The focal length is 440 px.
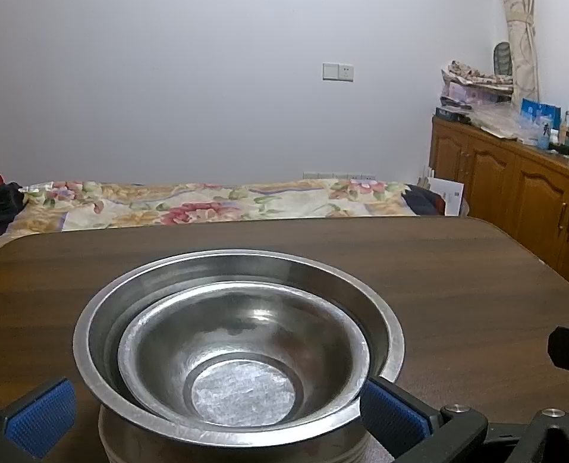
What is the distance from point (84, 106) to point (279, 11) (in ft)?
3.543

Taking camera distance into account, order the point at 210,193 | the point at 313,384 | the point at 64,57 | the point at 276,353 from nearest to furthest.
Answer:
the point at 313,384 < the point at 276,353 < the point at 210,193 < the point at 64,57

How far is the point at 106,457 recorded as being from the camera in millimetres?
214

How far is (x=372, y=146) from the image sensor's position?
2.372 metres

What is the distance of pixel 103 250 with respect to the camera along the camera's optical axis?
472 mm

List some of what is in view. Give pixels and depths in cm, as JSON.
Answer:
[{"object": "small steel bowl", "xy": [241, 354], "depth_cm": 27.3}, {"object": "floral cover", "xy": [204, 205], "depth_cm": 141.8}, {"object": "dark wooden table", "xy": [485, 283], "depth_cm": 44.6}, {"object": "larger steel bowl", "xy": [386, 324], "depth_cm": 23.8}]

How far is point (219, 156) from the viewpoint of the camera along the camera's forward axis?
2.239 meters

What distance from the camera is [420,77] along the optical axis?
2.274 meters

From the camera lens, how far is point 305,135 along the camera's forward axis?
228.9 centimetres

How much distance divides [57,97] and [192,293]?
6.920 ft

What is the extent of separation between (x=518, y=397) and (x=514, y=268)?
24.8cm

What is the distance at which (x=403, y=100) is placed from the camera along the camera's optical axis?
7.572 ft

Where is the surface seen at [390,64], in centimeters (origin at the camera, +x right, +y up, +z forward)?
(58.6, 89.5, 222.3)

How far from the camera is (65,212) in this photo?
124.4 centimetres

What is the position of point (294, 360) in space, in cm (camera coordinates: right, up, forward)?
(0.7, -8.0, 26.8)

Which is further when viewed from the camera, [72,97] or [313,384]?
[72,97]

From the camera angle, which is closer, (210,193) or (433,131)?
(210,193)

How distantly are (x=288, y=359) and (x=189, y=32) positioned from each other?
81.21 inches
